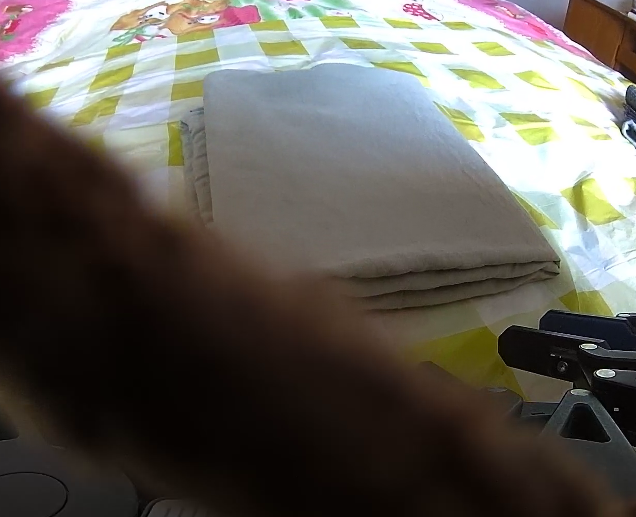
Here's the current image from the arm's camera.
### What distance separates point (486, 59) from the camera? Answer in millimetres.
About 470 millimetres from the camera.

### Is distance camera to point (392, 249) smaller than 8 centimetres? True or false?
False.

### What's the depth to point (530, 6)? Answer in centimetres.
Around 185.5 centimetres.

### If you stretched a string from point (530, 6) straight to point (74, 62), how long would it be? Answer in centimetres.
About 266.5 centimetres apart.

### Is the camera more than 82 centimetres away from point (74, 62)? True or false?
False.

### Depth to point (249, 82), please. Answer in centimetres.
It's about 26.7 centimetres away.

